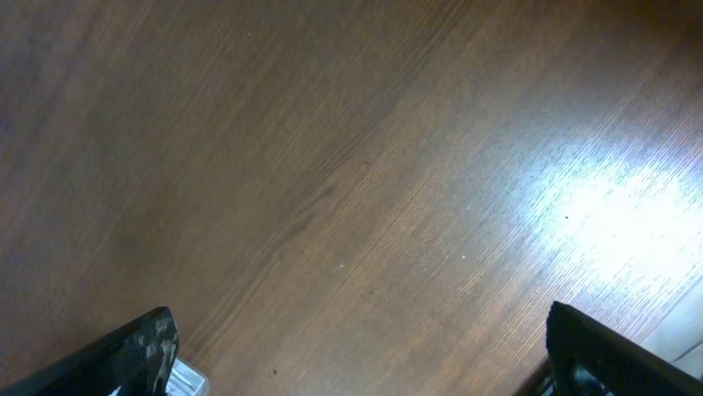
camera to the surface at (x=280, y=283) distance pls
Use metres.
0.41 metres
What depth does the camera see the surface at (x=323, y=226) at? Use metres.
0.40 metres
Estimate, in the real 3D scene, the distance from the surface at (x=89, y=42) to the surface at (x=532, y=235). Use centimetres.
54 centimetres
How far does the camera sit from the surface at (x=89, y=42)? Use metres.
0.40 metres
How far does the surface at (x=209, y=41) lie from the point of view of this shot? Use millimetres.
388 millimetres
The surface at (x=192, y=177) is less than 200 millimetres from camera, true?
no
